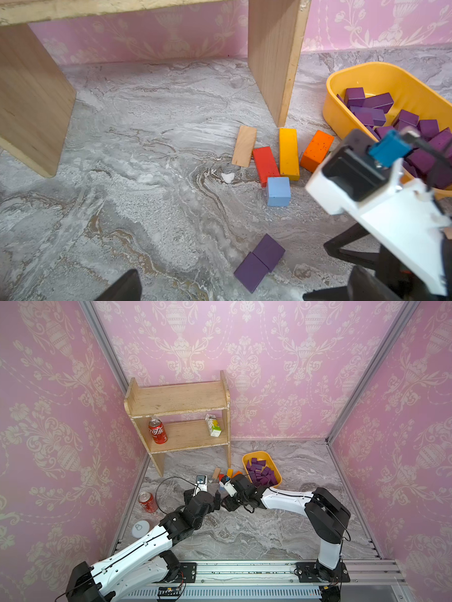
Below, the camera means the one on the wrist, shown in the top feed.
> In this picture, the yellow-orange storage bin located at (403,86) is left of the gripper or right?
right
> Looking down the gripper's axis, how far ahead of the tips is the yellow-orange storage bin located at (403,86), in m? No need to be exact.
0.34m
